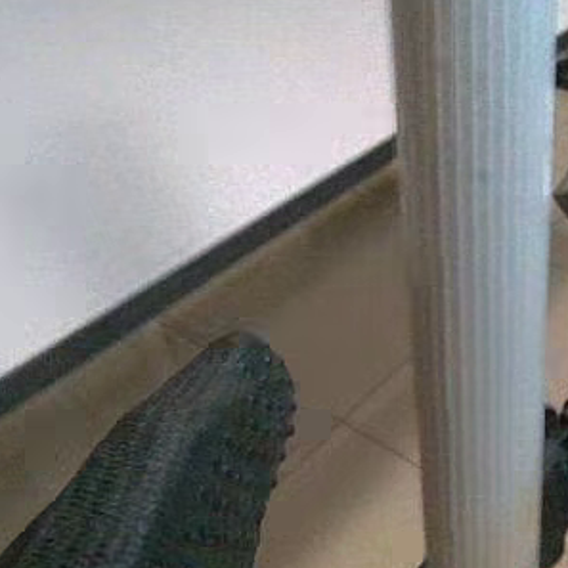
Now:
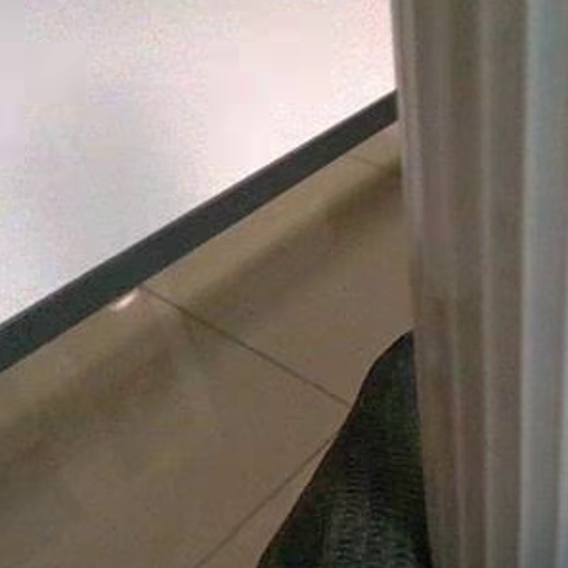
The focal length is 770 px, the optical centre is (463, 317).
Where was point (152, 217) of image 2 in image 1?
[185, 247]
